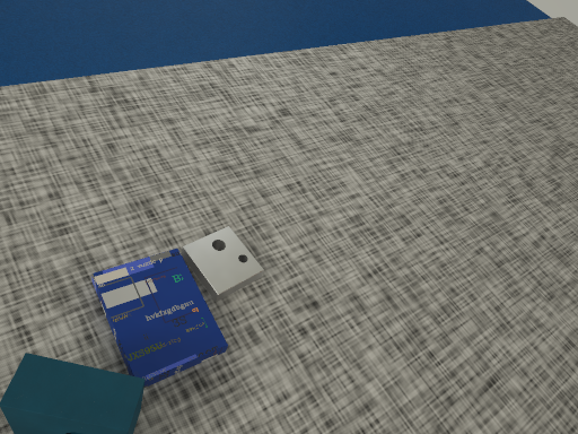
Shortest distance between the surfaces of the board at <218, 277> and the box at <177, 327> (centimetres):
0.5
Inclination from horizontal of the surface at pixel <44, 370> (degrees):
0
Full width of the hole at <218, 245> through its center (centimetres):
1.4
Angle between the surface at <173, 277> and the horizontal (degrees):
0
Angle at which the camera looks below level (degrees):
47
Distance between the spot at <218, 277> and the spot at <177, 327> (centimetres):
6.6
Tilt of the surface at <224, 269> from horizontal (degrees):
0
